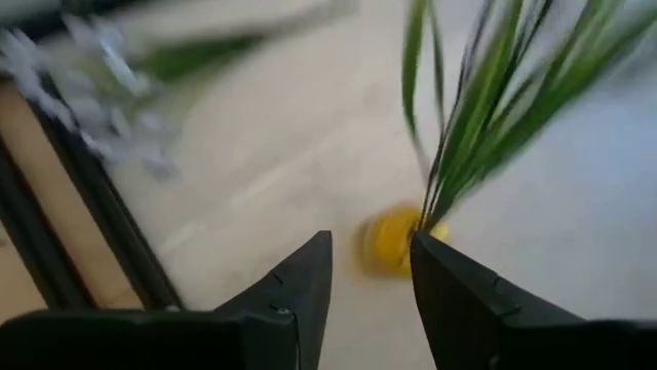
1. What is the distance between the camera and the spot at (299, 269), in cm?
8.2
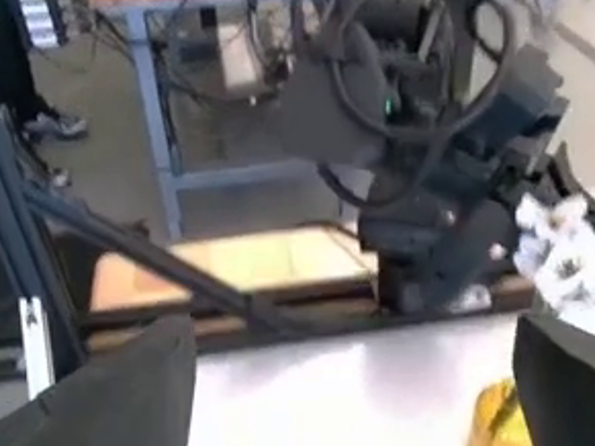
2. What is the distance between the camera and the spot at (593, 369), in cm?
8.3
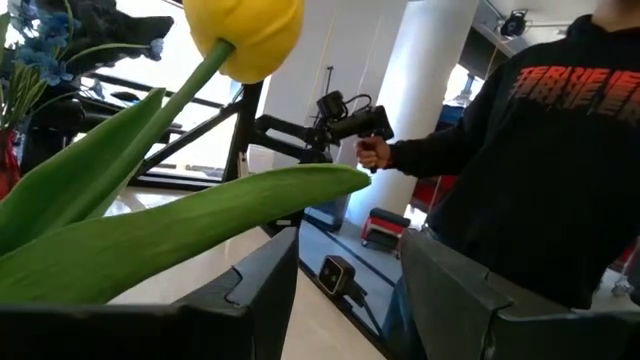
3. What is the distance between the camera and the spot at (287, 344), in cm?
36.7
